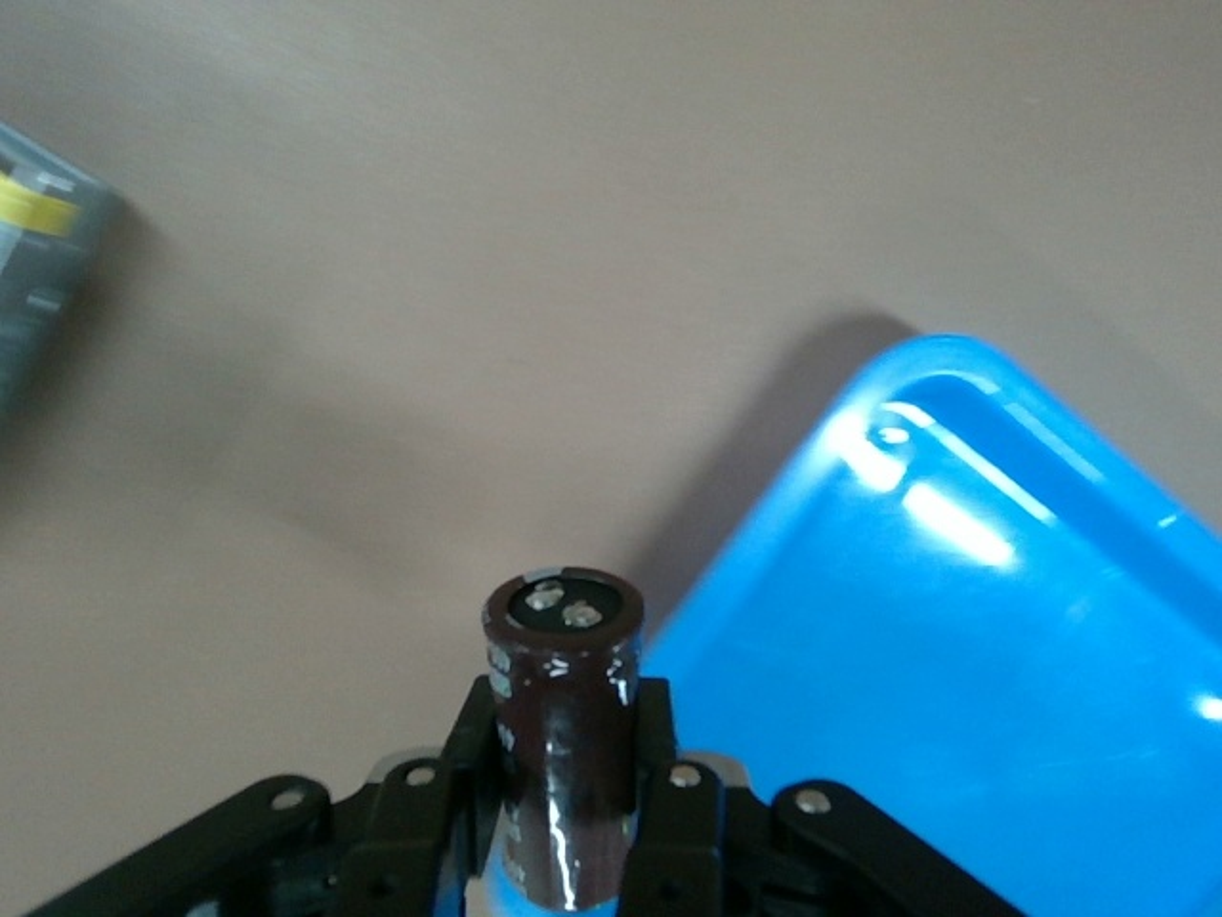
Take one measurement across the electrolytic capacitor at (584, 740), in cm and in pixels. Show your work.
Real span ≈ 2.5 cm
Edge pixels: (499, 740), (634, 740)
Span in the image = 634 − 499 = 135 px
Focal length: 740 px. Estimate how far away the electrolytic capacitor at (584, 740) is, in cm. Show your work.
Distance = focal length × real span / span in the image = 740 × 2.5 / 135 = 13.7 cm
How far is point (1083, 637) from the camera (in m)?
0.289
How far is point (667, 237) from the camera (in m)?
0.243
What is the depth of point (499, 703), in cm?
13.8
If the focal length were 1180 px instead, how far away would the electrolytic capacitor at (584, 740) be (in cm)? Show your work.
Distance = focal length × real span / span in the image = 1180 × 2.5 / 135 = 21.9 cm
